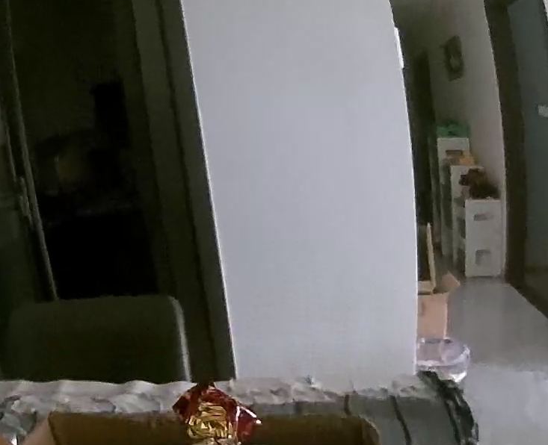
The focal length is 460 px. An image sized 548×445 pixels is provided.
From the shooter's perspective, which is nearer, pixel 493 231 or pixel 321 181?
pixel 321 181

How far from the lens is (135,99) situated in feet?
5.063

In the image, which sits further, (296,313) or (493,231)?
(493,231)

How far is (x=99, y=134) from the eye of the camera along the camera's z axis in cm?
155.6

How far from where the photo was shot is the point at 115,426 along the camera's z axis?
0.275m

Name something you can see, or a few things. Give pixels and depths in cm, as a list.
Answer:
- red-gold foil candy (212, 426): 12.1 cm

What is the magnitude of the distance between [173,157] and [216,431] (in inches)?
55.98

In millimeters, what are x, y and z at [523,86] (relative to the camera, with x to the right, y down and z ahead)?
(1696, -1018, 2736)

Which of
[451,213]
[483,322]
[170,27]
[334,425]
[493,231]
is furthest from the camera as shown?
[451,213]

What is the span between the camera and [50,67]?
1498mm

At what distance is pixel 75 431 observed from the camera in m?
0.279

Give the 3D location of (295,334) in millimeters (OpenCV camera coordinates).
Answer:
(70, 347, 1407)

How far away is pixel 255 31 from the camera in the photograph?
1270mm

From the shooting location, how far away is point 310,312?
54.84 inches

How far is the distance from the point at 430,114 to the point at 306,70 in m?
3.205

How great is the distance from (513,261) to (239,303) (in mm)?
2530

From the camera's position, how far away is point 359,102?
128.2cm

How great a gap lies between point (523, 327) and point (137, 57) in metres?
2.355
